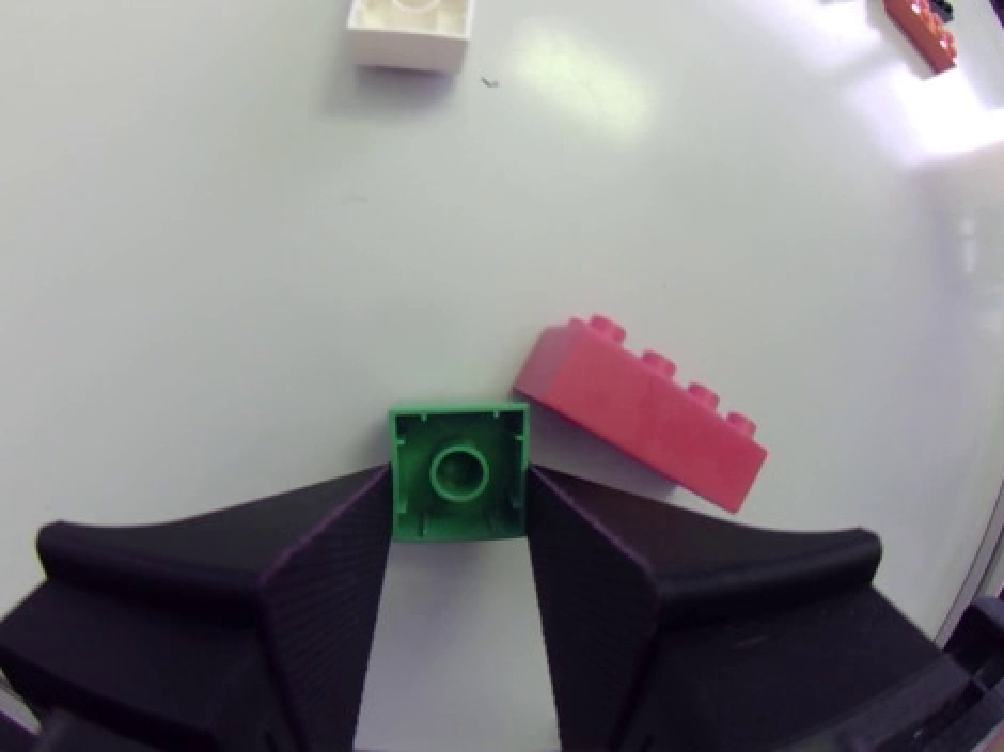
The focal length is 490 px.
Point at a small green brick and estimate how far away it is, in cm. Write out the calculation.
Location: (460, 464)
Endpoints: (459, 406), (459, 541)
Size in the image = 541 − 406 = 135 px
True size ≈ 3.1 cm
Depth = focal length × true size ÷ size in the image = 490 × 3.1 ÷ 135 = 11.3 cm
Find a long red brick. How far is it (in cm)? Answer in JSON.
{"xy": [637, 411], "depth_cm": 10.2}
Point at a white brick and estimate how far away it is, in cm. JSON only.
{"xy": [409, 26], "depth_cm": 10.3}
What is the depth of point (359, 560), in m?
0.080
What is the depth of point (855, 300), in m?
0.142
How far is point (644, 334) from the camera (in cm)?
13.3
